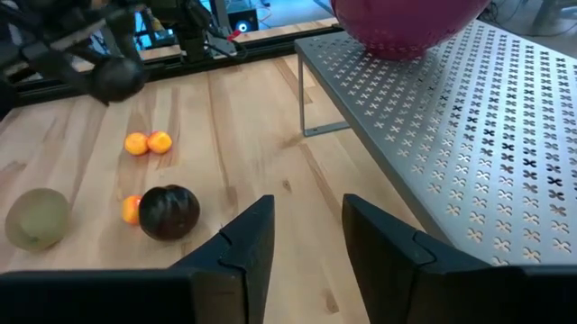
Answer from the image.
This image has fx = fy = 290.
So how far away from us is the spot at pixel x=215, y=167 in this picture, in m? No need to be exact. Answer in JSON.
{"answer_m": 0.40}
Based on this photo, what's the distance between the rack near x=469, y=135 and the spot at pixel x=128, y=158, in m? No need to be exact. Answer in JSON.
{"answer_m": 0.42}
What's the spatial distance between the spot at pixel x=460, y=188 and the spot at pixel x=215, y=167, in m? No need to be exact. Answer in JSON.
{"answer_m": 0.30}
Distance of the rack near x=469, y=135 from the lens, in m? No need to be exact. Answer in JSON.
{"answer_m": 0.20}
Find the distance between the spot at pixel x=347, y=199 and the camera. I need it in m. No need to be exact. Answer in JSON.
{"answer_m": 0.10}
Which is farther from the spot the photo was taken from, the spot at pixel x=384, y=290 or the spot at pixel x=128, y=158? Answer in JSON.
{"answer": "spot at pixel x=128, y=158"}
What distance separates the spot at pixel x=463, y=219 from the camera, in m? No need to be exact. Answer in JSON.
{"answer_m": 0.15}
